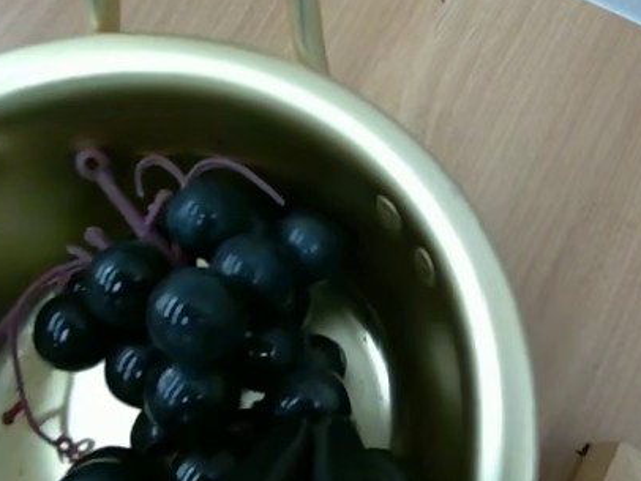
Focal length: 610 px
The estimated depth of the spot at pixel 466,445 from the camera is 11 cm.
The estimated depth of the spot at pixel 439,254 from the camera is 12 cm.
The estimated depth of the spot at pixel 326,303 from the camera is 19 cm.
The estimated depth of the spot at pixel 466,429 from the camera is 11 cm.
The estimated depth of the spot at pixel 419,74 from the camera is 22 cm.
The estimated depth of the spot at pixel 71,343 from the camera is 14 cm.
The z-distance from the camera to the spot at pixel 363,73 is 22 cm.
